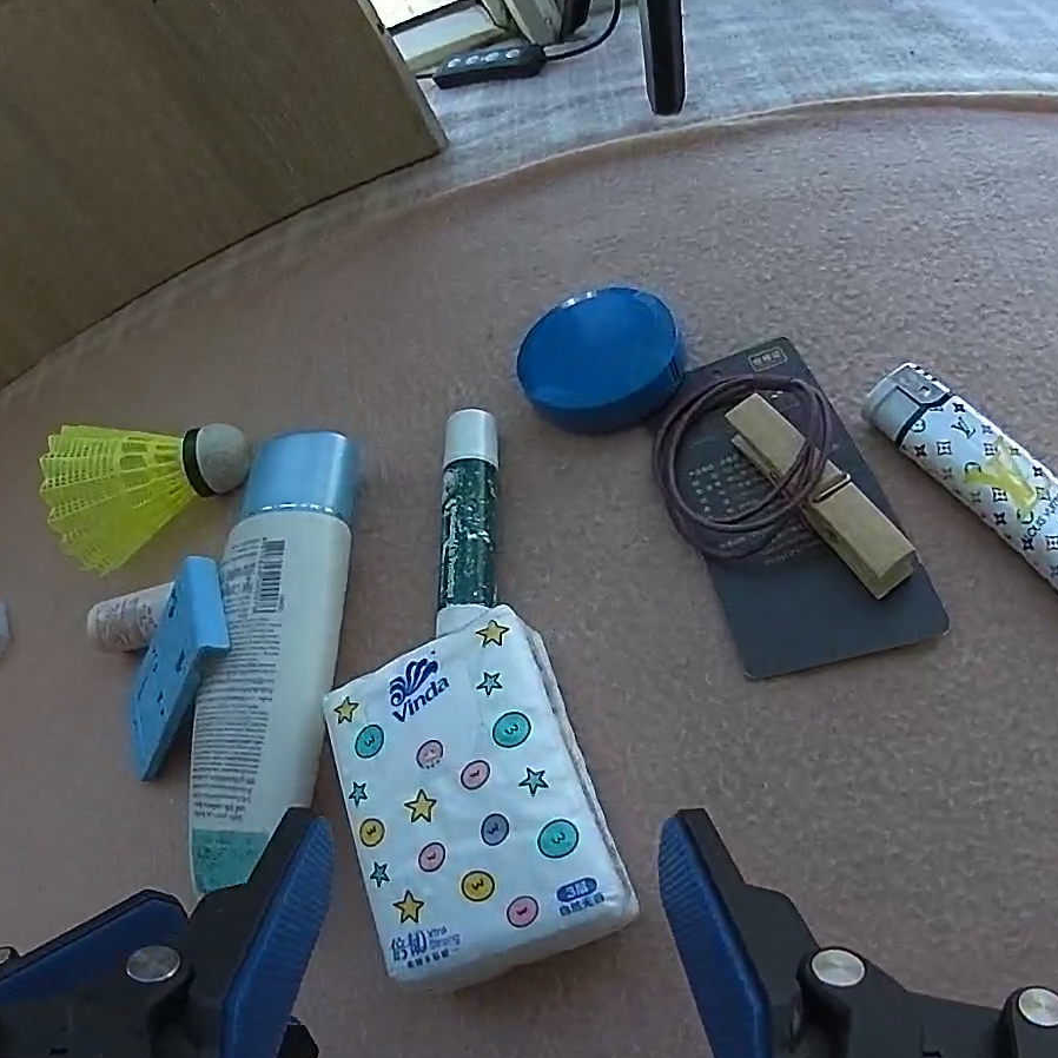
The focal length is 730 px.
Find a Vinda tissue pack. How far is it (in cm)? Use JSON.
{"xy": [467, 798], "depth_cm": 14.9}
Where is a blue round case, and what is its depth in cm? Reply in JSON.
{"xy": [602, 356], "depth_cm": 19.5}
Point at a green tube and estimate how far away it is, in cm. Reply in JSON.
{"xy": [469, 515], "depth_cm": 19.3}
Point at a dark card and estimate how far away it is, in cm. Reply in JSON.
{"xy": [844, 597], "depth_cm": 15.5}
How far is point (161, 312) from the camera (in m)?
0.362
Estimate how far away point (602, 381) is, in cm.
19.2
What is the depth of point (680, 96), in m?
0.243
